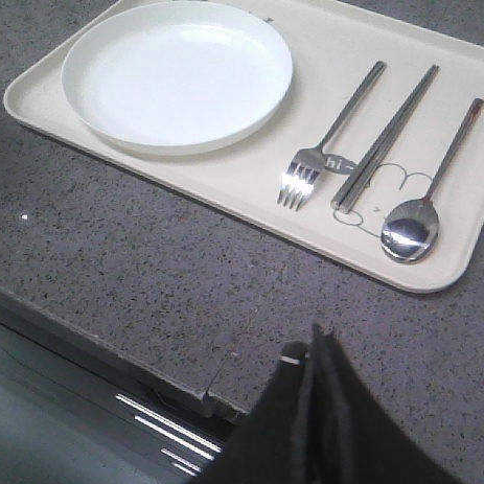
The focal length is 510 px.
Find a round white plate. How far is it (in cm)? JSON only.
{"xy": [169, 77], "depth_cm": 43.2}
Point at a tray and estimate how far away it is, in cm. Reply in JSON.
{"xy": [335, 39], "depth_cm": 47.6}
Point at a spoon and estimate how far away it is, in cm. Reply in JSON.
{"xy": [409, 234], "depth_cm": 34.4}
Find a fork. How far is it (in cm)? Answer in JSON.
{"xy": [309, 161], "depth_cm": 37.1}
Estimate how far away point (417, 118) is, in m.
0.421
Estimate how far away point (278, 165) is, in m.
0.387
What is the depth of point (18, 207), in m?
0.356
